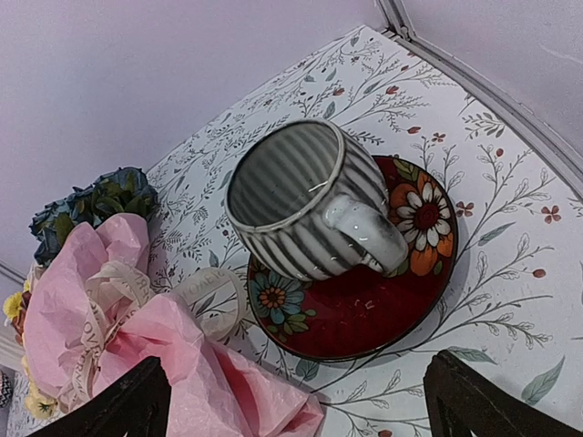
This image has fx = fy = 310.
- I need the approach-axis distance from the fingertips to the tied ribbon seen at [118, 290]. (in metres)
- 0.129 m or so.
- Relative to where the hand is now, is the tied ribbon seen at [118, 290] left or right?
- Left.
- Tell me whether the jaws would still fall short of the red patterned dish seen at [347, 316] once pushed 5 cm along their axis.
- yes
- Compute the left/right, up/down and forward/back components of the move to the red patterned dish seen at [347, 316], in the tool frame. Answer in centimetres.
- The gripper should go 3.3 cm right, 4.9 cm down and 7.9 cm forward.
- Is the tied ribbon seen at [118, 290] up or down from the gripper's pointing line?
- For pointing at the tied ribbon seen at [118, 290], the required vertical shift in the gripper frame is down.
